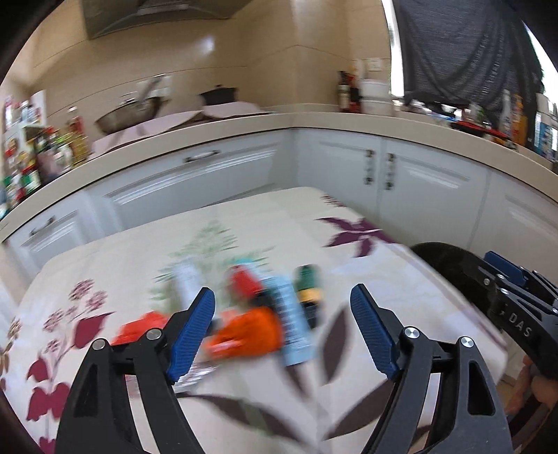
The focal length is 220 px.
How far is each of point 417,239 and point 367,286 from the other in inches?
19.67

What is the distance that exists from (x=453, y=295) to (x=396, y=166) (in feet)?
1.59

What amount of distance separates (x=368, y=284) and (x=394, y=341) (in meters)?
0.17

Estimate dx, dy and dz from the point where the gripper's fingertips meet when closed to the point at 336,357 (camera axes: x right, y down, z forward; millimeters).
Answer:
(47, 71, 29)

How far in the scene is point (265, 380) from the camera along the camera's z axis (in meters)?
0.15

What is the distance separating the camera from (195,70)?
2.851 feet

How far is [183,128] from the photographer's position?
1.897ft

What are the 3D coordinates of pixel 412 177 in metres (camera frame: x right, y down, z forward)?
(0.383, -0.169, 0.533)

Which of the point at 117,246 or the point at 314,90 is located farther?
the point at 314,90

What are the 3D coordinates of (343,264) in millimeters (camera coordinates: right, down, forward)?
(77, 38, 261)

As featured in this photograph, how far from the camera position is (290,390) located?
0.14 metres

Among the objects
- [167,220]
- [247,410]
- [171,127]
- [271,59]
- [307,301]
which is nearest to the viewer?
[247,410]

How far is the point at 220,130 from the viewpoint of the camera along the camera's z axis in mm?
617

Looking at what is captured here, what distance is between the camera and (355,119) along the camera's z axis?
57.8cm

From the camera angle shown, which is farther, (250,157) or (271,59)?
(271,59)

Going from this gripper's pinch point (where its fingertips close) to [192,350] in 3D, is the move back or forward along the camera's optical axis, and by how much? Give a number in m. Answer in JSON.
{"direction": "back", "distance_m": 0.051}

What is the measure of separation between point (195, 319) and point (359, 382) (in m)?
0.14

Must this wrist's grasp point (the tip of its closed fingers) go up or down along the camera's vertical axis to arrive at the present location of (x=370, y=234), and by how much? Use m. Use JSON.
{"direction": "up", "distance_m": 0.035}

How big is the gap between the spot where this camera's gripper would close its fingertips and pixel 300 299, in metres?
0.07

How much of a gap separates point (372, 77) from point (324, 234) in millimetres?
1136

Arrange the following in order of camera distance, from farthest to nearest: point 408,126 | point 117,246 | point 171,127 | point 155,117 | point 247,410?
point 155,117, point 171,127, point 408,126, point 117,246, point 247,410

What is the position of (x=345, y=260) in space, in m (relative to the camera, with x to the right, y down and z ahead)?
(0.081, 0.033, 0.268)

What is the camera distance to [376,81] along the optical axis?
0.77m

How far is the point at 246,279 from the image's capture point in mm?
223

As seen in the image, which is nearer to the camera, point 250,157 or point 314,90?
point 250,157

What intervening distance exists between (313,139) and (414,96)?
602 millimetres

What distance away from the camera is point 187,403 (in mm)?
122
